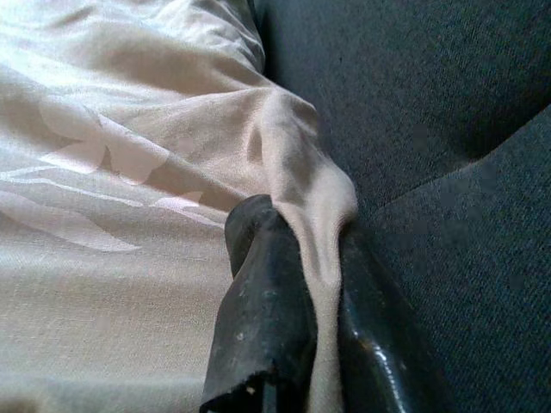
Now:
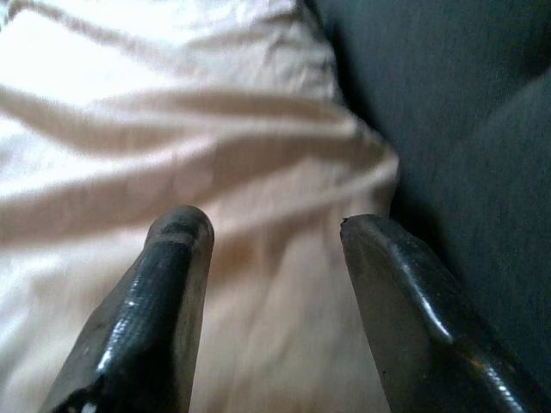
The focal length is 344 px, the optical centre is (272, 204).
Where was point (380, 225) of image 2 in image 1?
on the gripper
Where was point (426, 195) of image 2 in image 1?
hidden
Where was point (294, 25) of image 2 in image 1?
out of view
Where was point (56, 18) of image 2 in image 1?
out of view
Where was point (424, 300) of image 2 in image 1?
on the gripper
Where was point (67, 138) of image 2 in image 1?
out of view
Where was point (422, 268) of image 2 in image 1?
on the gripper
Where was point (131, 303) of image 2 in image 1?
on the gripper
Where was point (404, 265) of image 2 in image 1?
on the gripper
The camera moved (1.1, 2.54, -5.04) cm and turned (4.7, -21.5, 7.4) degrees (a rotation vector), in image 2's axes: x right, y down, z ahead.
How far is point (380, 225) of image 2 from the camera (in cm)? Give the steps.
In image 1: it moves with the camera, so can't triangulate
Depth ≈ 8.2 cm
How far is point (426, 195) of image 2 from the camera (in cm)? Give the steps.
In image 1: hidden, so can't triangulate
Depth ≈ 24.0 cm
